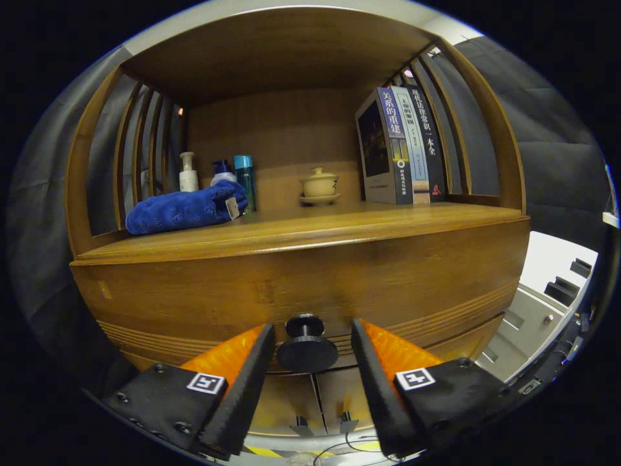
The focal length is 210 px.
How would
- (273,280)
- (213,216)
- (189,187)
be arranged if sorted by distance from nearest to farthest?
(273,280), (213,216), (189,187)

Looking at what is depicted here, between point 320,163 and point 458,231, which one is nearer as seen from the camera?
point 458,231

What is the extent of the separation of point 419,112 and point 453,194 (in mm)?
190

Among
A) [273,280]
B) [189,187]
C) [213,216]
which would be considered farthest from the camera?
[189,187]

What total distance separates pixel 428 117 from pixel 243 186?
0.42m

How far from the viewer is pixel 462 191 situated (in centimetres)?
29.6

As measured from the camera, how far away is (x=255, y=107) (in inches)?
18.74

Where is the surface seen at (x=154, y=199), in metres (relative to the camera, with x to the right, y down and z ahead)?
(-0.256, -0.066, 0.277)

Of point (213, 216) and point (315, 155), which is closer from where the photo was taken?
point (213, 216)

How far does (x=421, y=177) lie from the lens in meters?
0.32

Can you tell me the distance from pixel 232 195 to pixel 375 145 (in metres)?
0.29

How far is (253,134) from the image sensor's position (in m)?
0.49

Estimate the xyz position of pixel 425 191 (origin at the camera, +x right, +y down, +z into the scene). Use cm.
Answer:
(20.2, -8.5, 33.0)

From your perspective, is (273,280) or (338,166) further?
(338,166)

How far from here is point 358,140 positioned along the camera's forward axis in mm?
509

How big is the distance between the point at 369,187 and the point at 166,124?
52.7 centimetres

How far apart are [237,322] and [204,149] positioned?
0.54 m

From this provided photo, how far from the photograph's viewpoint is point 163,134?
0.36 m

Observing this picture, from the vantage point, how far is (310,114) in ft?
1.61

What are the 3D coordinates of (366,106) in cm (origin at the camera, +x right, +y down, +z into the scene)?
(11.8, -31.1, 36.5)

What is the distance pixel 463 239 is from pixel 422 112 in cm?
32.6

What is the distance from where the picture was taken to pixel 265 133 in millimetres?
493

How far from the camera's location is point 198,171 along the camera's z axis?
494 millimetres
